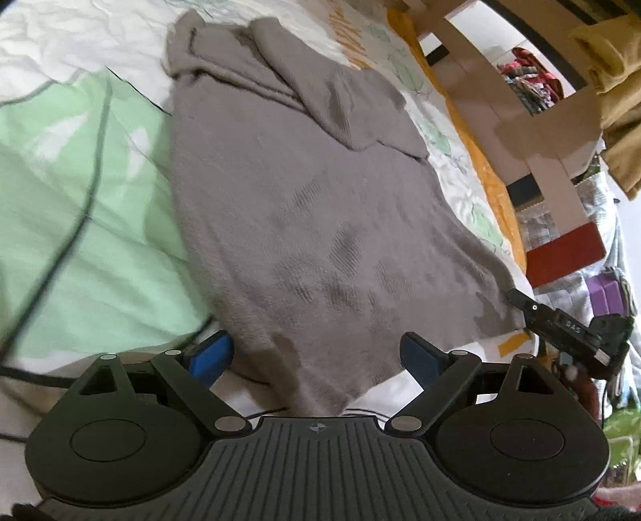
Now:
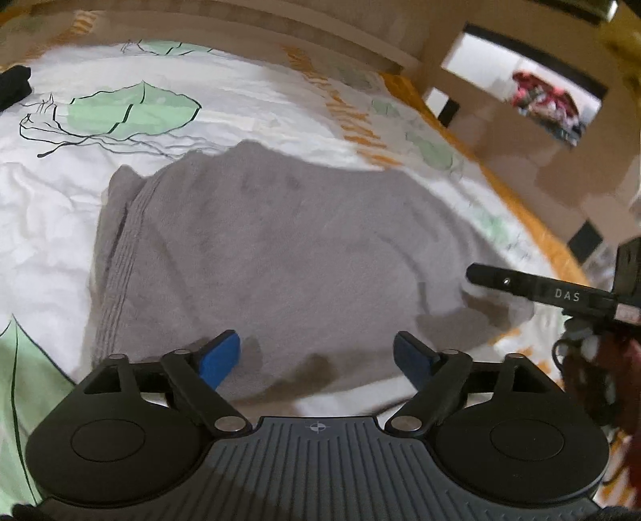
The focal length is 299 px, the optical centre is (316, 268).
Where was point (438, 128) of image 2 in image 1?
[422, 63]
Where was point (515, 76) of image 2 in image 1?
[514, 50]
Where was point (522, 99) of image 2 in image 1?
[513, 70]
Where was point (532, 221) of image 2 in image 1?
[478, 154]
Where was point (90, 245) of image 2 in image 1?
[161, 46]
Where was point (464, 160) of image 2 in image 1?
[434, 91]
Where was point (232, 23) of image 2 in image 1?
out of view
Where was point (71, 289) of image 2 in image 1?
[148, 62]
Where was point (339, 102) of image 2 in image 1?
[340, 16]
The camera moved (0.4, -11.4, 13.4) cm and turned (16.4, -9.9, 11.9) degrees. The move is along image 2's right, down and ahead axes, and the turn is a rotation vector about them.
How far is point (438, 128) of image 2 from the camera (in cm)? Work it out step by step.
In image 1: (422, 63)
Lens distortion: too large to triangulate
Depth by eye ≈ 87.1 cm
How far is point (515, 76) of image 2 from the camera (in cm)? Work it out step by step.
In image 1: (514, 50)
Lens distortion: too large to triangulate
Depth by eye ≈ 112.0 cm
